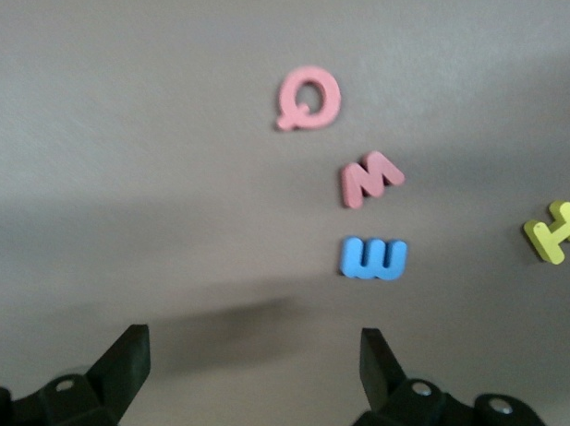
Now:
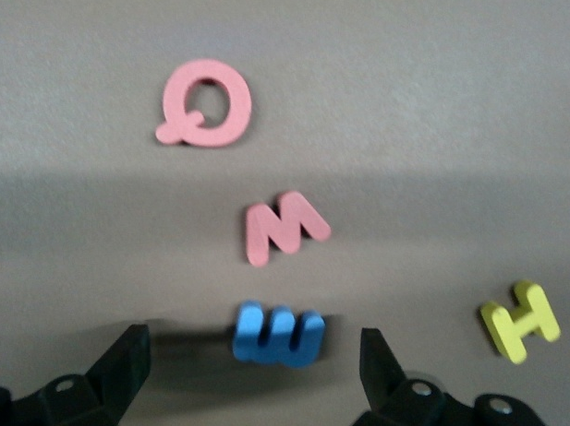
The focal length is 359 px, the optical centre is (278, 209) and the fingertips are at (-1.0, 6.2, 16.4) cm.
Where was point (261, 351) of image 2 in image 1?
[363, 270]
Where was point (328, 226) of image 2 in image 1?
[402, 174]
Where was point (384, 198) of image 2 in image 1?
[440, 149]
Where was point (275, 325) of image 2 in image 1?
[371, 250]
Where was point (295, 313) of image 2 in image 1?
[384, 241]
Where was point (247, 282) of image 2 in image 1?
[347, 222]
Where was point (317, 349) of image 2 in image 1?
[403, 266]
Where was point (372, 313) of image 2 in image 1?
[439, 237]
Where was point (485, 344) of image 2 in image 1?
[530, 253]
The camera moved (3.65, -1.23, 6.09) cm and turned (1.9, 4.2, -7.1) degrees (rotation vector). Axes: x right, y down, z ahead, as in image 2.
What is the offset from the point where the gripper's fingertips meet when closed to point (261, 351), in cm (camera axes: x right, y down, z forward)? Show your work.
Match in image 1: (363, 270)
Lens distortion: small
With the camera's turn undone = (363, 270) rotated by (-1.9, -4.2, 7.1) degrees = (327, 290)
Disparity in x = 327 - 261 = 66 px
Pixels from centre = 327 - 278 = 49 px
Depth = (focal length · move right - pixels from centre · move ahead) / disparity = (359 · 3.65 - 49 · 6.09) / 66 = (1310.35 - 298.41) / 66 = 1011.94 / 66 = 15.3 cm
Right of the camera = (x - centre x) · depth / focal length = (261 - 278) · 15.3 / 359 = -0.7 cm
Down from the camera = (y - centre y) · depth / focal length = (351 - 209) · 15.3 / 359 = 6.1 cm
From the fingertips = (right, down, depth) - fingertips = (-0.7, 6.1, 15.3) - (-1.0, 6.2, 16.4) = (0.3, -0.1, -1.1) cm
Would the fingertips close on that exact spot? yes
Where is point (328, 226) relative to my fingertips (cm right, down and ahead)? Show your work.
Match in image 1: (402, 174)
Lens distortion: small
With the camera's turn undone = (402, 174) rotated by (-1.9, -4.2, 7.1) degrees = (376, 200)
Disparity in x = 376 - 328 = 48 px
Pixels from centre = 376 - 278 = 98 px
Depth = (focal length · move right - pixels from centre · move ahead) / disparity = (359 · 3.65 - 98 · 6.09) / 48 = (1310.35 - 596.82) / 48 = 713.53 / 48 = 14.9 cm
Right of the camera = (x - centre x) · depth / focal length = (328 - 278) · 14.9 / 359 = 2.1 cm
Down from the camera = (y - centre y) · depth / focal length = (226 - 209) · 14.9 / 359 = 0.7 cm
From the fingertips = (right, down, depth) - fingertips = (2.1, 0.7, 14.9) - (-1.0, 6.2, 16.4) = (3.1, -5.5, -1.5) cm
Would the fingertips close on that exact spot? no
